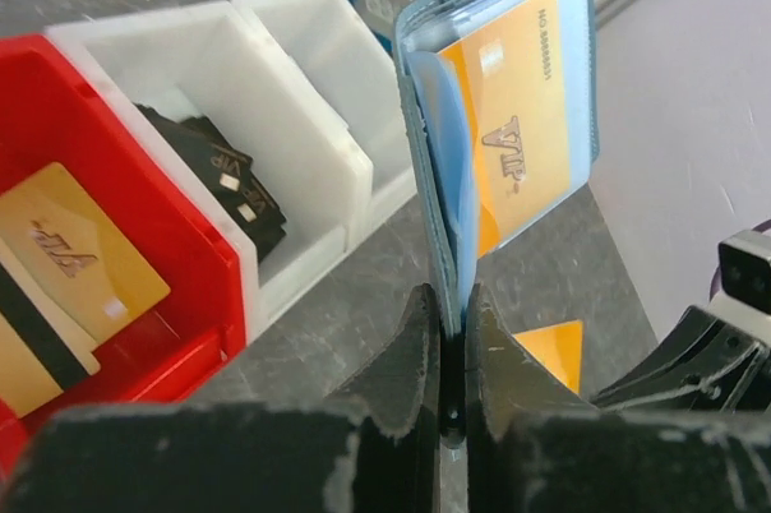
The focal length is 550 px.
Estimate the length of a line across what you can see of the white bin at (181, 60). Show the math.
Actual size ≈ 18.1 cm
Edges: (152, 12), (324, 273)
Size in pixels = √((324 − 152)² + (273 − 12)²) = 313 px
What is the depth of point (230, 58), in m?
0.359
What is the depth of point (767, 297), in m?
0.319
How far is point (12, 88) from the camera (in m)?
0.257
